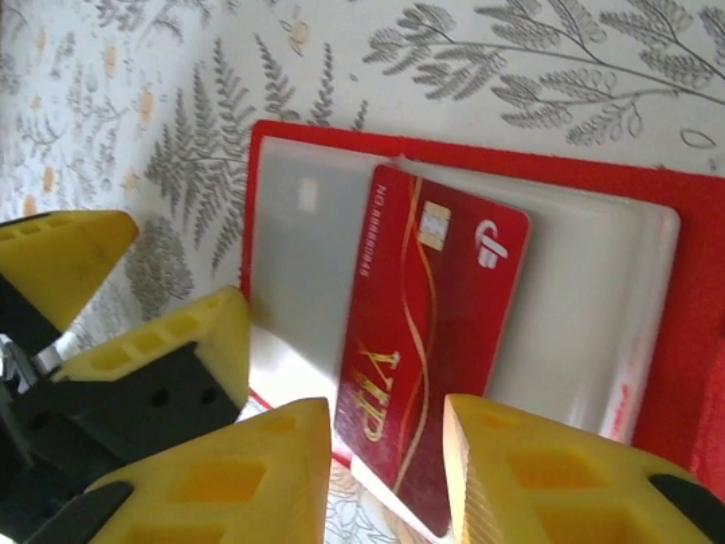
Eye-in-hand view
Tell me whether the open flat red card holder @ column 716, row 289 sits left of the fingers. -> no
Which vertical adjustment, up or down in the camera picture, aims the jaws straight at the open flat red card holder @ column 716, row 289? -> up
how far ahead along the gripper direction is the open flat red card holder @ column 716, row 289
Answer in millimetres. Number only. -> 15
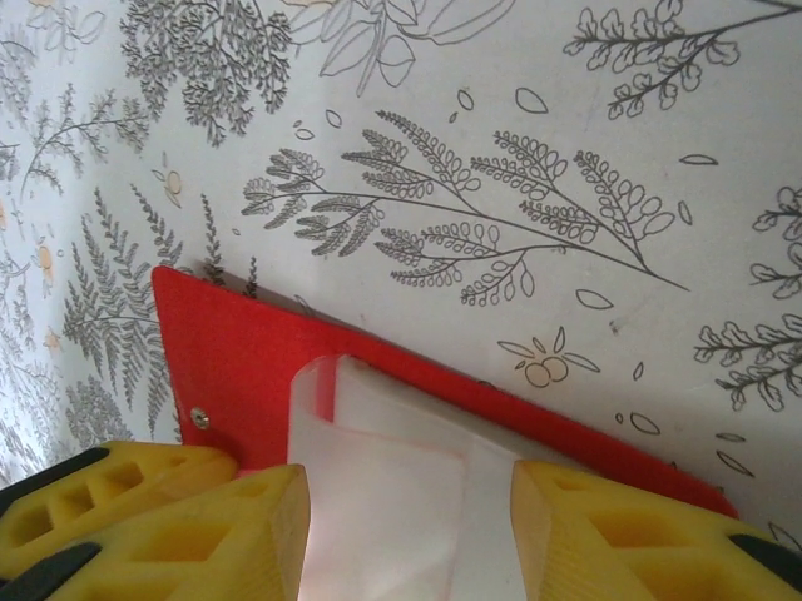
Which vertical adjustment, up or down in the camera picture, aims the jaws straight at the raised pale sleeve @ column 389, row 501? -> down
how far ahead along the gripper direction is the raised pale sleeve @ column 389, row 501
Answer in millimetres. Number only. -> 16
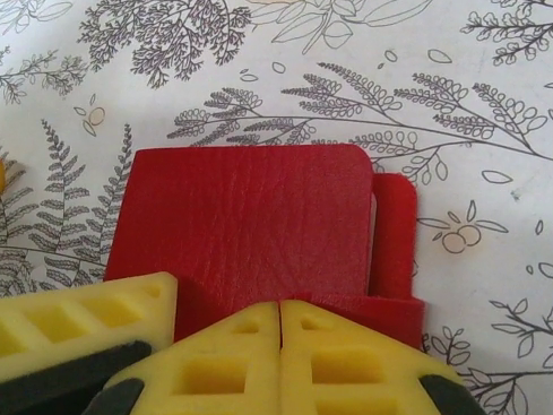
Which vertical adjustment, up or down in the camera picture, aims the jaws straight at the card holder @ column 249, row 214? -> up
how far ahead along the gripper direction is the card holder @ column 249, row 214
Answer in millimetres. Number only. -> 19
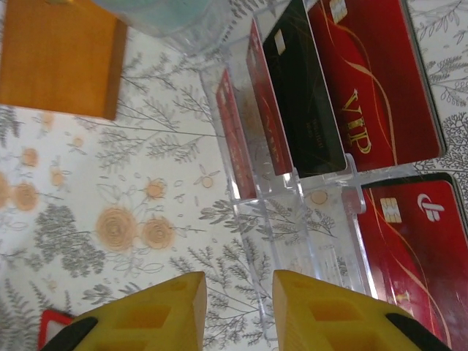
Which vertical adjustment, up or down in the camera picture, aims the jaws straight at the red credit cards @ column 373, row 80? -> up
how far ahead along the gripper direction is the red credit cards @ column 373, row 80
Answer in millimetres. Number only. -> 55
